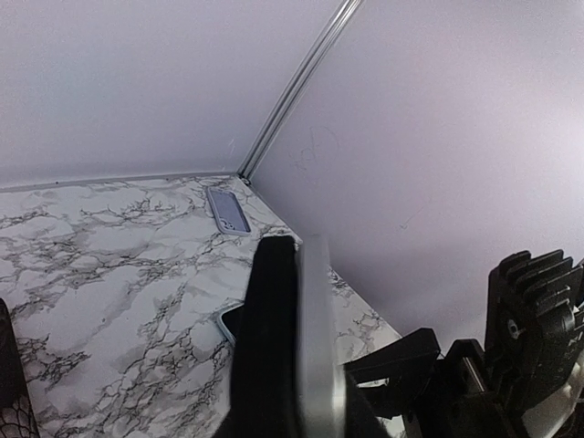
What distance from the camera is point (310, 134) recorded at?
80.2cm

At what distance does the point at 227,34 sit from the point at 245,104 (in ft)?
0.68

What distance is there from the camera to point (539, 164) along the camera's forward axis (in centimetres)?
51.9

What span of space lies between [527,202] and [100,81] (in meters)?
0.87

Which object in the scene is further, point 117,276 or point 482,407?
point 117,276

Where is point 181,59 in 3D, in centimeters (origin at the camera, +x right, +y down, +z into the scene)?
(-22.2, -31.5, 50.1)

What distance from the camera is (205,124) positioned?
671 millimetres

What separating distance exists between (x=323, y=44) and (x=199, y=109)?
1.234 ft

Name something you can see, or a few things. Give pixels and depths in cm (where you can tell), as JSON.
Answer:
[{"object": "phone", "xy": [306, 347]}, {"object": "case", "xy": [226, 211], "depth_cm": 67.3}]

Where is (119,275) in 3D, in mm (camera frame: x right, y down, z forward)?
(-259, 73, 395)

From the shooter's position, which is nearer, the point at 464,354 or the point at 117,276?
the point at 464,354

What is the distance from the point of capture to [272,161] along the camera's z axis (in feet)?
2.88

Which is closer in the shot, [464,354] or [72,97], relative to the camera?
[464,354]

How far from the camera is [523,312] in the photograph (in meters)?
0.07

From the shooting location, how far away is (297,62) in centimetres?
74.3

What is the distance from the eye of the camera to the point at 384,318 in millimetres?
756

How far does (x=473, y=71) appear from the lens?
563mm

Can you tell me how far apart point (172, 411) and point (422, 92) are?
0.76 metres
